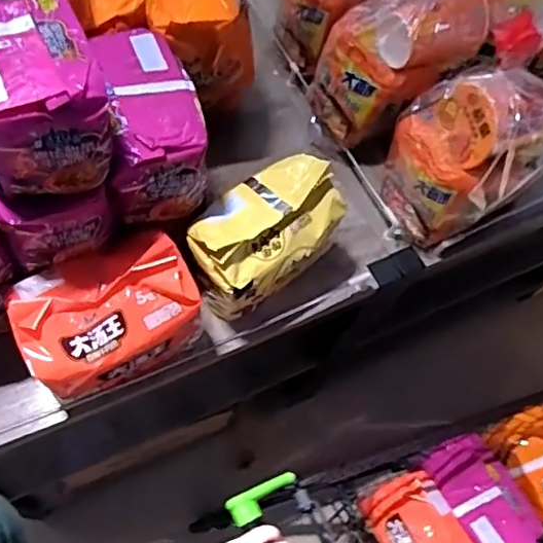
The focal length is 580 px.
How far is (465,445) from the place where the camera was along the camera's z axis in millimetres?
1067

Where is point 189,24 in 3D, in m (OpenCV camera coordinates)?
(-0.105, -0.309, 0.740)

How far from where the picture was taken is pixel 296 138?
1.008 metres

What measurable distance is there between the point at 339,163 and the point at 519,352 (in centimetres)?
151.4

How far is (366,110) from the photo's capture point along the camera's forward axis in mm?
897

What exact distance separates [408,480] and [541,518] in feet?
0.779

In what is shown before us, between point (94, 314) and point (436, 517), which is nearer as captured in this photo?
point (94, 314)

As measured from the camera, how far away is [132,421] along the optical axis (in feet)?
3.619

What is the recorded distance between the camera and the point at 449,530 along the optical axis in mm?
1017

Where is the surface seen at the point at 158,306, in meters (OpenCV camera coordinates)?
(-0.138, 0.043, 0.694)

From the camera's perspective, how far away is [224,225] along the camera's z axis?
0.733 metres

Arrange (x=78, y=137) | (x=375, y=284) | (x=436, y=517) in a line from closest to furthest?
(x=78, y=137) < (x=375, y=284) < (x=436, y=517)

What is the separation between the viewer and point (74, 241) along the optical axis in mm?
675

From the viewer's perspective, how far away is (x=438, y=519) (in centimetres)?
101.5

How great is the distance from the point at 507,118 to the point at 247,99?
44.3 cm

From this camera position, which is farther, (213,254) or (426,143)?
(426,143)

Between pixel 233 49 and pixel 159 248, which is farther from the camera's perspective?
pixel 233 49

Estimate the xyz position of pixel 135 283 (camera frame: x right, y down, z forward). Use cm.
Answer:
(-16.5, 1.5, 68.7)

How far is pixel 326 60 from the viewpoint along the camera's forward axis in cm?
93.3

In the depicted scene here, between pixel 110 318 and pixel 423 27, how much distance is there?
568 mm

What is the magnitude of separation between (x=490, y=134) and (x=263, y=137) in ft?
1.228

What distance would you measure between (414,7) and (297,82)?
10.88 inches

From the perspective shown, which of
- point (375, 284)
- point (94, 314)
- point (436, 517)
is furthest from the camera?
point (436, 517)
